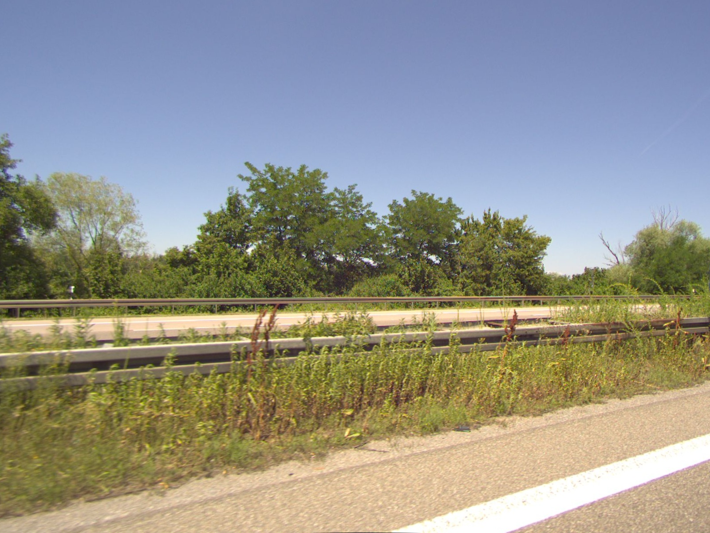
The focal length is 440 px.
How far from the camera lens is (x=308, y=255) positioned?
104ft

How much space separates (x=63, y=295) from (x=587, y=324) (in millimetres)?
23398

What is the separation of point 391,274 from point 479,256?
929cm

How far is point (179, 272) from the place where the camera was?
80.1 ft

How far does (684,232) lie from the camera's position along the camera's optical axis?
5529 centimetres

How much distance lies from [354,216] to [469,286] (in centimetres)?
1053

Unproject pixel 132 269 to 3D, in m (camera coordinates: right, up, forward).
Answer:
(-12.27, -0.18, 24.50)

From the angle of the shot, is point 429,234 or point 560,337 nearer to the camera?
point 560,337

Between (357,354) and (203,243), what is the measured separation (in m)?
24.7

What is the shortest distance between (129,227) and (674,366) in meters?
32.4

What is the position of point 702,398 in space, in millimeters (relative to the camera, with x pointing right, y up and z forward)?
(4192, -1528, 5132)

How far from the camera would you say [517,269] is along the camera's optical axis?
35498mm

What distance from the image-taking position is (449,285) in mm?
30481

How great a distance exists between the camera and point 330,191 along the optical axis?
107 ft

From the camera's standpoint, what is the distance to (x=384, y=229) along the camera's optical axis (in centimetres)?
3500

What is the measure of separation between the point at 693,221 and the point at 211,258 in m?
59.5

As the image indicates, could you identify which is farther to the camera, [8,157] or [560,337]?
[8,157]

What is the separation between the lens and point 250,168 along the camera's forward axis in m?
32.4

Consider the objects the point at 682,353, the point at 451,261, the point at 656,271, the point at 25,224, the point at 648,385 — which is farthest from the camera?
the point at 656,271

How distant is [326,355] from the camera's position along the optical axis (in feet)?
15.3

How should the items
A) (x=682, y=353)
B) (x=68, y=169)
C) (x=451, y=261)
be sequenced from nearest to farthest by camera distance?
(x=682, y=353) → (x=68, y=169) → (x=451, y=261)

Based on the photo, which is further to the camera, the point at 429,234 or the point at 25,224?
the point at 429,234

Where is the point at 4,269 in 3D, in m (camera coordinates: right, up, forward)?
(-16.19, -0.16, 20.74)
